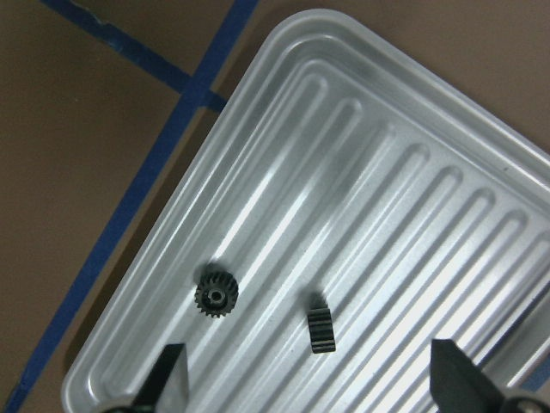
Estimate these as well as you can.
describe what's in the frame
A grey ribbed tray holding a small black gear and a small dark rectangular block sits on a brown surface marked with blue tape lines, with dark gripper fingers at the bottom edge.

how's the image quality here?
Fairly dim and a bit soft, but the main objects are still easy to make out.

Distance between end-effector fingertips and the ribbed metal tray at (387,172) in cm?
9.3 centimeters

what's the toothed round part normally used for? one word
Transmission

